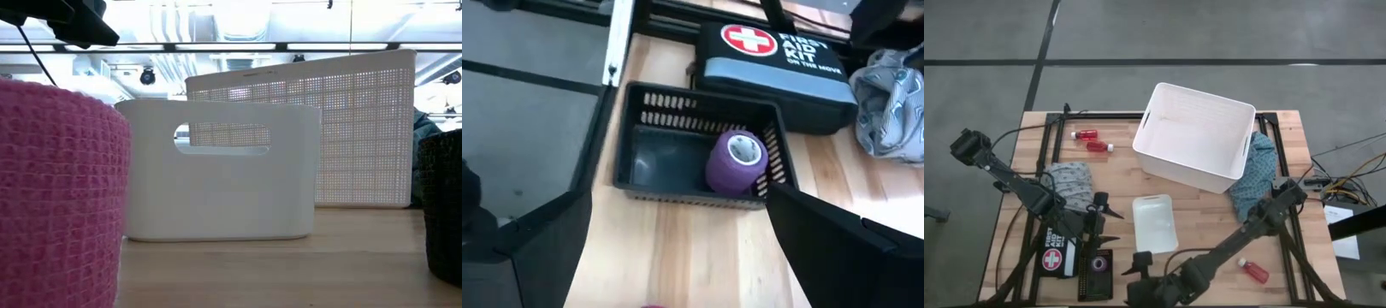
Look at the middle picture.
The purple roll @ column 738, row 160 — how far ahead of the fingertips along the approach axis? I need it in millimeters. 122 mm
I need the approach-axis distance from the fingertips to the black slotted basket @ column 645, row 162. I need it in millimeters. 162 mm
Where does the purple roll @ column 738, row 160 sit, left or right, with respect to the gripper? right
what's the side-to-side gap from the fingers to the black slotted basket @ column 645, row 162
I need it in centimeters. left by 2.6 cm
